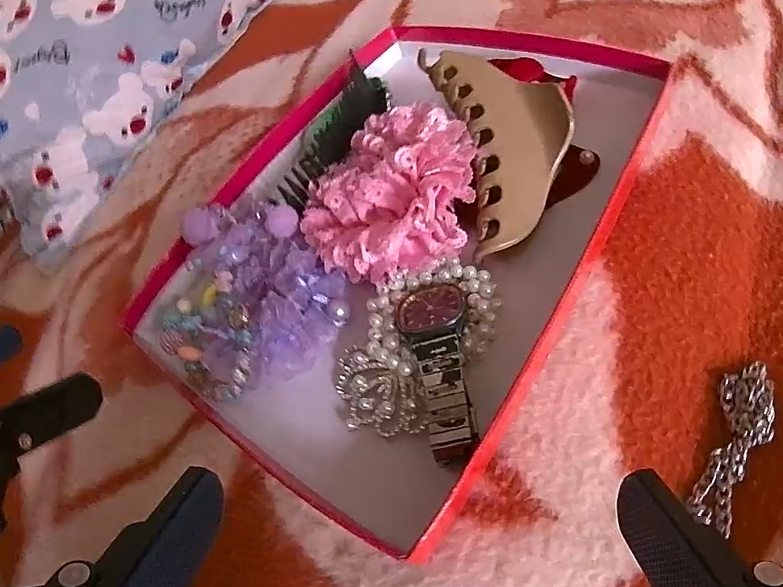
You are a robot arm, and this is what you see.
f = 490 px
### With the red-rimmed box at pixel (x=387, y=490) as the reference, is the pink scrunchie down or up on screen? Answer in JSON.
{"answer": "up"}

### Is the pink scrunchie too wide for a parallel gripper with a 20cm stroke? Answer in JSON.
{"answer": false}

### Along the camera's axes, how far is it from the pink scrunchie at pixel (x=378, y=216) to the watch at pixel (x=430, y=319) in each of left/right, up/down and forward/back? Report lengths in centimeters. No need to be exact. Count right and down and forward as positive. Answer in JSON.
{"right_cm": 2, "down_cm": 5, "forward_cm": -1}

